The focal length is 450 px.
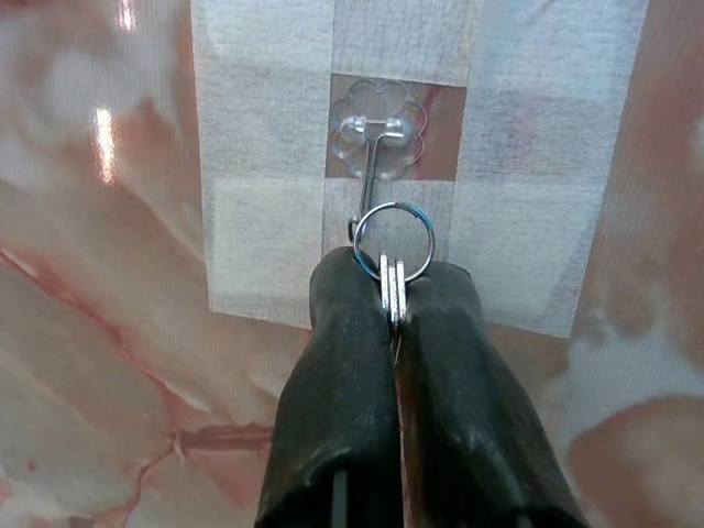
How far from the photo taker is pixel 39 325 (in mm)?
135

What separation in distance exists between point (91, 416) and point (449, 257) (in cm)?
13.0

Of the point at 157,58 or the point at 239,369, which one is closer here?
the point at 157,58

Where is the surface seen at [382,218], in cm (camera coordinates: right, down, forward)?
(0.8, -1.1, 10.7)

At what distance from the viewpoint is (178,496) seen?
0.512 ft

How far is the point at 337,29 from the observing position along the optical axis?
8.9cm

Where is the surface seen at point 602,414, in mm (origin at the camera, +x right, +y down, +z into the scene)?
(66, 39, 114)

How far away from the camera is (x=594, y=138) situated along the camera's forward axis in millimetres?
89

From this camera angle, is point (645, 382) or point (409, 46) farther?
point (645, 382)

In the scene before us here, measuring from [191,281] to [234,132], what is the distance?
1.66 inches

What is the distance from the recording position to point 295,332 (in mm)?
117

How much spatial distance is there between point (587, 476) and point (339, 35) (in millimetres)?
131

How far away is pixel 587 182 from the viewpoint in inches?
3.65

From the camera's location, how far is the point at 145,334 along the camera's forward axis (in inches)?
5.09

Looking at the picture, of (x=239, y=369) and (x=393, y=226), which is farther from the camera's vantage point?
(x=239, y=369)

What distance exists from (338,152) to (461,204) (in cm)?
3.0

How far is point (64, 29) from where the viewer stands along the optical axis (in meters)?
0.098

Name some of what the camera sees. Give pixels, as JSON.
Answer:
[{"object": "clear hook", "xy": [373, 142]}]
